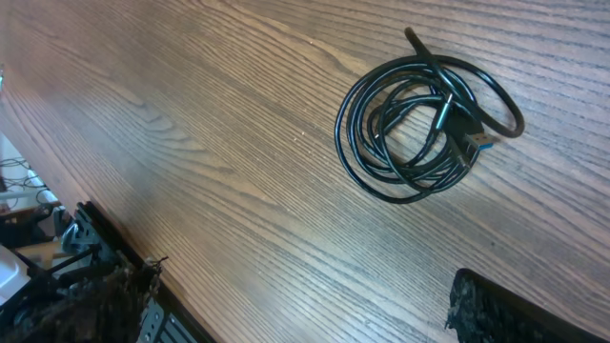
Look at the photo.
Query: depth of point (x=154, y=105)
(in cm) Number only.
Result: 41.5
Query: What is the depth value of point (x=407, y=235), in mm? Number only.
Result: 264
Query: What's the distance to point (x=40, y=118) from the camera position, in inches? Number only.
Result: 22.9
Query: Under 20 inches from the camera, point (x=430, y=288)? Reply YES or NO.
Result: YES
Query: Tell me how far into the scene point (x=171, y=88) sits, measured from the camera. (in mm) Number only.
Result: 397
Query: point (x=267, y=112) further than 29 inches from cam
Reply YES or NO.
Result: NO
